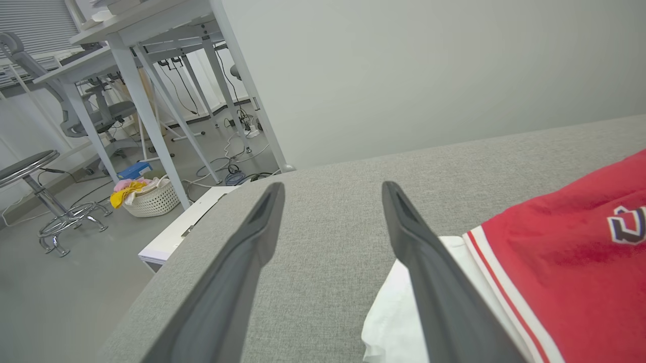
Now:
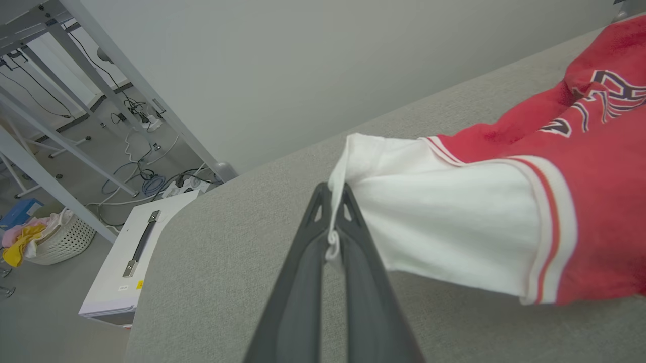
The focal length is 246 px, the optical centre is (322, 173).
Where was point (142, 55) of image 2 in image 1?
[255, 60]
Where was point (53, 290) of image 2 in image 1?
[132, 236]
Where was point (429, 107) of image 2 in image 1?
[502, 141]
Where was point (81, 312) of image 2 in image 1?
[140, 254]
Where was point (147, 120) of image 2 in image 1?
[249, 128]
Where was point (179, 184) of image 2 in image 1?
[253, 182]
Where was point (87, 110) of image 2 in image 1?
[210, 112]
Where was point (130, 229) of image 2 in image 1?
[201, 202]
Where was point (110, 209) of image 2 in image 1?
[196, 189]
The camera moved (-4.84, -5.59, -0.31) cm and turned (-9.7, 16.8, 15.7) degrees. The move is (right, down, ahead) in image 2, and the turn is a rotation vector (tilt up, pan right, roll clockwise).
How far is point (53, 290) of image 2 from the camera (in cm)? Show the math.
Match in image 1: (132, 236)
Lens distortion: too large to triangulate
Estimated depth ≈ 90.8 cm
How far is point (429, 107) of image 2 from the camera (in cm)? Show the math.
Match in image 1: (502, 141)
Lens distortion: small
Corrected for the turn = (502, 141) rotated by (9.7, -16.8, -15.7) degrees = (396, 71)
Parallax in y = 71 − 107 = -36 px
Pixels from centre = 71 − 173 = -102 px
Depth = (focal length × move down − pixels from centre × move ahead) / parallax = (246 × (-5.59) − (-102) × (-0.31)) / (-36) = (-1375.14 − 31.62) / (-36) = -1406.76 / (-36) = 39.1 cm
